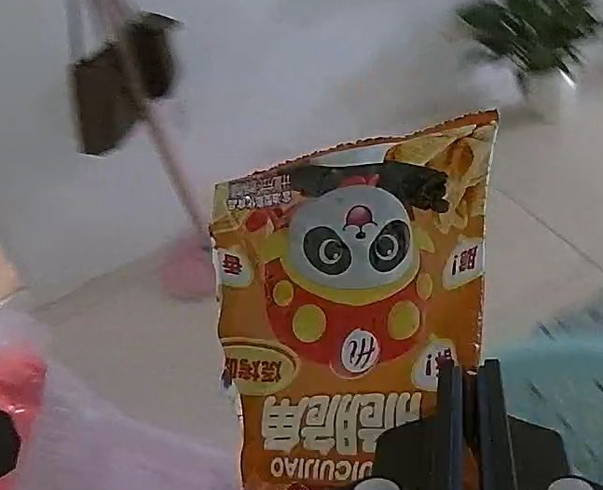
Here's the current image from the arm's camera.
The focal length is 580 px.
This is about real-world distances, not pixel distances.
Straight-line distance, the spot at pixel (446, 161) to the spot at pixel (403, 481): 0.08m.
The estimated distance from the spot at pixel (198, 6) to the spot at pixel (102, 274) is 0.92m.
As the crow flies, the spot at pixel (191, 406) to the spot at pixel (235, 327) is 1.22m.
